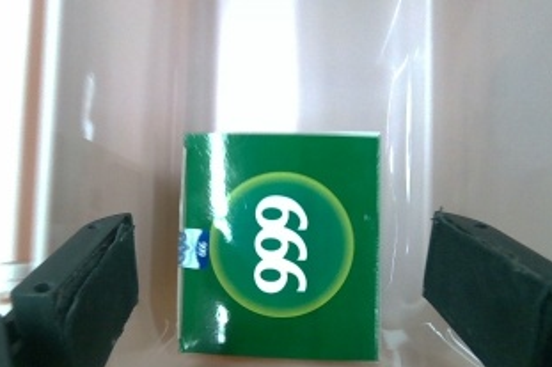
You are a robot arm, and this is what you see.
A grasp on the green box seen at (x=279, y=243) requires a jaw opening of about 8 cm.
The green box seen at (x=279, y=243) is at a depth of 15 cm.
